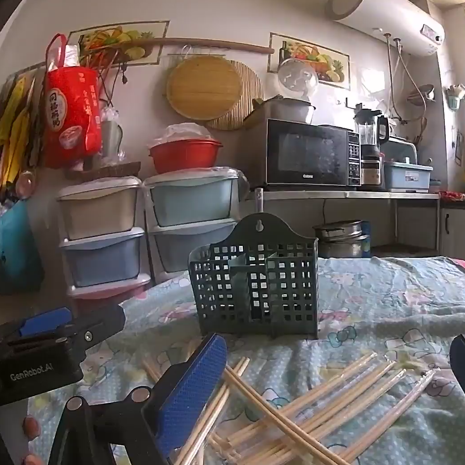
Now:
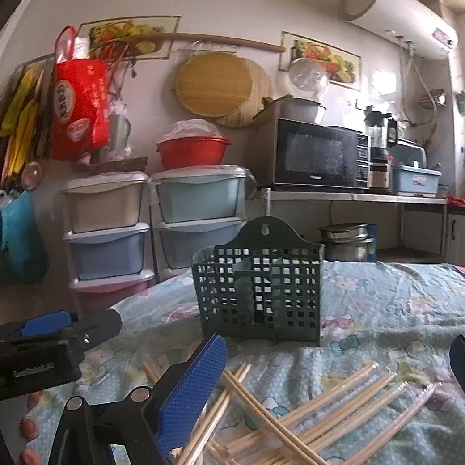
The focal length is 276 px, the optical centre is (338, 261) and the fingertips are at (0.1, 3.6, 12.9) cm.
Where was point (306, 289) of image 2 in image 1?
[302, 282]
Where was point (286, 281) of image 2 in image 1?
[282, 275]
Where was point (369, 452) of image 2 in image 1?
[370, 438]
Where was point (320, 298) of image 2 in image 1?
[316, 292]
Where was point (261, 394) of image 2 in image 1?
[260, 387]
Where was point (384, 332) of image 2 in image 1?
[381, 322]
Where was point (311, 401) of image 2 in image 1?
[311, 391]
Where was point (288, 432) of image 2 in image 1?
[289, 421]
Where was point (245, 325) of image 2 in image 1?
[243, 321]
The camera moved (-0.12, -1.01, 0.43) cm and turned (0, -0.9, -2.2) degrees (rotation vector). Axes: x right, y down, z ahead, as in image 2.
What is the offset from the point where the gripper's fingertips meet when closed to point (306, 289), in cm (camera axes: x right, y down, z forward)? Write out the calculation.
Match in image 1: (302, 282)
Lens distortion: small
Corrected for the turn = (302, 282) rotated by (0, 0.9, 2.2) degrees = (306, 281)
Shift in y = 281 - 289 = -8 px, too small to triangulate
Depth by eye ≈ 33.3 cm
Right of the camera = (x - centre x) × depth / focal length = (306 - 338) × 33.3 / 276 = -3.9 cm
Down from the camera = (y - centre y) × depth / focal length = (289 - 261) × 33.3 / 276 = 3.4 cm
From the fingertips = (right, down, depth) - fingertips = (-3.9, 3.4, 33.3) - (0.1, 3.6, 12.9) = (-4.0, -0.2, 20.4) cm
Between the fingers? no
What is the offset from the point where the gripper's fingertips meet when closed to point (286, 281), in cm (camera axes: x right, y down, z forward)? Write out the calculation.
Match in image 1: (282, 275)
Lens distortion: small
Corrected for the turn = (282, 275) rotated by (0, 0.9, 2.2) degrees = (286, 273)
Shift in y = 273 - 281 = -8 px, too small to triangulate
Depth by eye ≈ 33.3 cm
Right of the camera = (x - centre x) × depth / focal length = (286 - 338) × 33.3 / 276 = -6.3 cm
Down from the camera = (y - centre y) × depth / focal length = (281 - 261) × 33.3 / 276 = 2.4 cm
From the fingertips = (right, down, depth) - fingertips = (-6.3, 2.4, 33.3) - (0.1, 3.6, 12.9) = (-6.4, -1.2, 20.4) cm
Between the fingers? no
